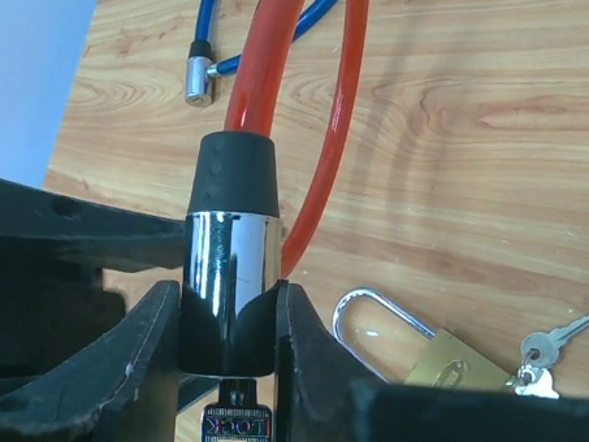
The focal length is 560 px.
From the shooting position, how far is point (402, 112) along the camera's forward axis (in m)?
0.388

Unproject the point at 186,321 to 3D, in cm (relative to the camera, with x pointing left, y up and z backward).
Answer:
(2.6, -2.4, -13.1)

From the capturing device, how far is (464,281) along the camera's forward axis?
334mm

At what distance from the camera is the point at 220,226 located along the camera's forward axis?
0.436 feet

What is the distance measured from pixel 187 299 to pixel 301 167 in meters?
0.306

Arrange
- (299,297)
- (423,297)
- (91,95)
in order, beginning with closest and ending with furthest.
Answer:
1. (299,297)
2. (423,297)
3. (91,95)

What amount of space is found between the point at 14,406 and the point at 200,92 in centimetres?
45.7

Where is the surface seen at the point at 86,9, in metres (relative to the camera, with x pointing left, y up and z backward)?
(0.290, 0.294, -0.753)

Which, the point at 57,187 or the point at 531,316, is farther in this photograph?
the point at 57,187

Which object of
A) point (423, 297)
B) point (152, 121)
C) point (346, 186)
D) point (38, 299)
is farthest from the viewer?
point (152, 121)

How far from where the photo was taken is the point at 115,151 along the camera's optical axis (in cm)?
60.6

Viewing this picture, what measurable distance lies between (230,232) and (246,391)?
0.038 m

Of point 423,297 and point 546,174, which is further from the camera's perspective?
point 423,297

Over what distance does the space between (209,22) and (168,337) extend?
0.477 m

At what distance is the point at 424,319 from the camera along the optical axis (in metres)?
0.344

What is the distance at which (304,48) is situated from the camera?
45.8 centimetres

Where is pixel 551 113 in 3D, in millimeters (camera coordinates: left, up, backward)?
(-143, 60, -327)

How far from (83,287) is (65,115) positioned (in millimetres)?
569

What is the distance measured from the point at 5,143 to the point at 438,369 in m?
0.627

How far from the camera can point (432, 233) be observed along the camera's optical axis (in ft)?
1.162

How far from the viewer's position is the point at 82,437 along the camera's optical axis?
2.30 inches

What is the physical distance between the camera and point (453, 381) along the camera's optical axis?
0.309m

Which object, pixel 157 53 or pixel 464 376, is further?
pixel 157 53
